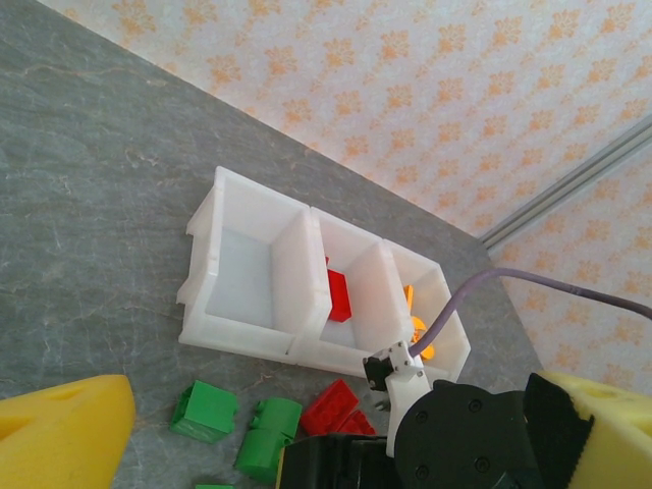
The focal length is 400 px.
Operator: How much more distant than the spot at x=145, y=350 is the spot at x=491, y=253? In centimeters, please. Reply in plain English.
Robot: The spot at x=491, y=253 sits 69.7 centimetres further back.
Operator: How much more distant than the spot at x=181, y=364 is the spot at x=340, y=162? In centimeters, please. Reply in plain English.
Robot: The spot at x=340, y=162 sits 45.1 centimetres further back.
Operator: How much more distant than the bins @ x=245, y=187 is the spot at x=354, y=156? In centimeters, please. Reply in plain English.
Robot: The spot at x=354, y=156 sits 38.1 centimetres further back.
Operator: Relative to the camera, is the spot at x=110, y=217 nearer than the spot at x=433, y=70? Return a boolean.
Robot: true
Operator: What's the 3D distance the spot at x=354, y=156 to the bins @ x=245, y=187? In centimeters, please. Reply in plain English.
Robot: ~42.6 centimetres
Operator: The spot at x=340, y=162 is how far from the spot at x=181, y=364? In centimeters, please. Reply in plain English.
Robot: roughly 55.2 centimetres
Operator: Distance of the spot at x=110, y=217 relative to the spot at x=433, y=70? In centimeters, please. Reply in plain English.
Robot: approx 57.9 centimetres
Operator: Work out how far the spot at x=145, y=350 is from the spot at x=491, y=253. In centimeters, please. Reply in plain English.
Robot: Best guess: 91.9 centimetres.
